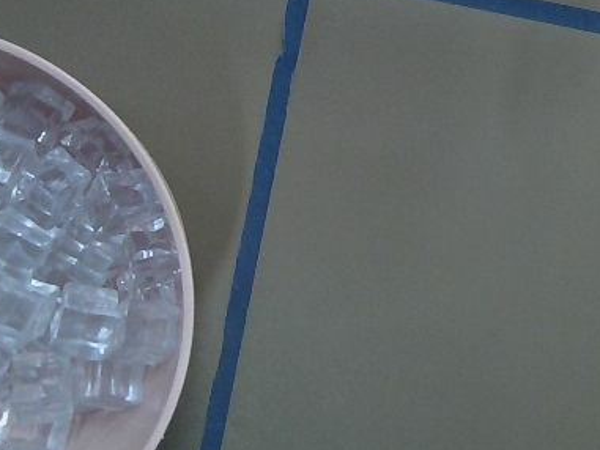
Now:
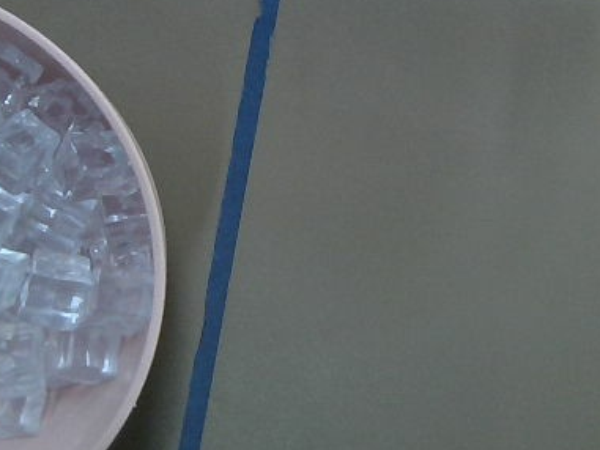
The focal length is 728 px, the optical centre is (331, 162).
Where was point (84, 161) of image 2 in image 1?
[114, 199]
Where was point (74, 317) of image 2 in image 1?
[102, 347]
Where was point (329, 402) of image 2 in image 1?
[343, 427]
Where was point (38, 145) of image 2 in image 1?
[71, 183]
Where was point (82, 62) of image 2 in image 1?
[109, 96]
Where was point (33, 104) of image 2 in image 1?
[66, 143]
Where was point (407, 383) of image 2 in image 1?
[418, 410]
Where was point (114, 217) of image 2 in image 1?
[143, 254]
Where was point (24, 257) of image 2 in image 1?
[55, 289]
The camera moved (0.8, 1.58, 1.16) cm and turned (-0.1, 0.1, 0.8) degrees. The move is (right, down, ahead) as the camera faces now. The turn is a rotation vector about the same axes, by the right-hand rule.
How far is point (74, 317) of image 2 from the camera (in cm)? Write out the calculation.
In image 1: (102, 347)
Lens distortion: small
Corrected for the turn = (102, 347) rotated by (0.1, -0.1, -0.8) degrees = (103, 349)
Parallax in y = 349 - 317 = 32 px
Pixels from centre = 349 - 162 = 187 px
Depth = (focal length · move down - pixels from centre · move ahead) / parallax = (728 · 1.58 - 187 · 1.16) / 32 = (1150.24 - 216.92) / 32 = 933.32 / 32 = 29.2 cm
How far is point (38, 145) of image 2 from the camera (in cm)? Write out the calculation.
In image 1: (71, 183)
Lens distortion: small
Corrected for the turn = (71, 183) rotated by (0.1, -0.1, -0.8) degrees = (70, 185)
Parallax in y = 185 - 145 = 40 px
Pixels from centre = 185 - 162 = 23 px
Depth = (focal length · move down - pixels from centre · move ahead) / parallax = (728 · 1.58 - 23 · 1.16) / 40 = (1150.24 - 26.68) / 40 = 1123.56 / 40 = 28.1 cm
